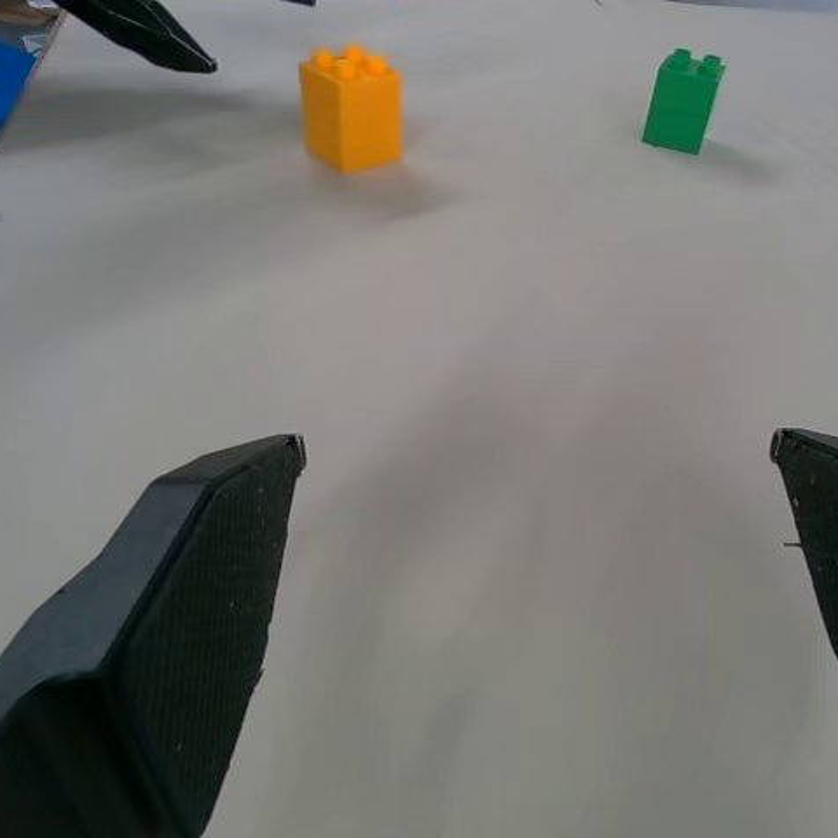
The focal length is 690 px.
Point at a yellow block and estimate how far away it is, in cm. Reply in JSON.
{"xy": [351, 88], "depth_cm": 27.8}
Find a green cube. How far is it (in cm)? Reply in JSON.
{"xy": [685, 91], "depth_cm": 35.1}
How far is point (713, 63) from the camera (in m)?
0.35
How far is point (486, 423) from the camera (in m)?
0.20
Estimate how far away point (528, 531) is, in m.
0.17
